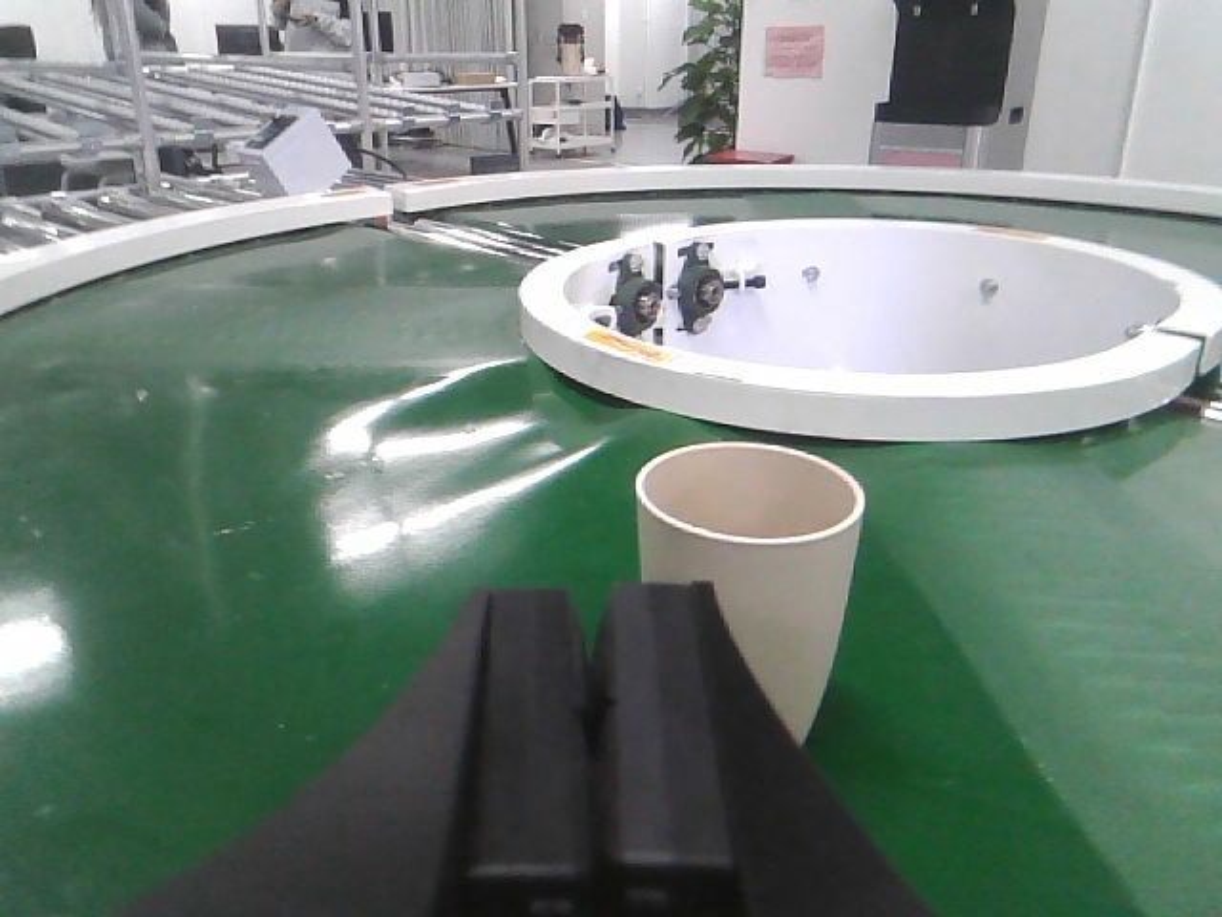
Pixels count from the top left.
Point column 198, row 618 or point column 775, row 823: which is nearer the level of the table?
point column 198, row 618
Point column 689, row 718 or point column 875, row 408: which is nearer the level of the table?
point column 875, row 408
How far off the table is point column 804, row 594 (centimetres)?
8.0
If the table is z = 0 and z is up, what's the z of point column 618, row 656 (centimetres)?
18.2
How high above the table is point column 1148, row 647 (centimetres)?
0.0
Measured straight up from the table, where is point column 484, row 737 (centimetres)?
18.0
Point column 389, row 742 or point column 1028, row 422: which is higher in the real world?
point column 389, row 742
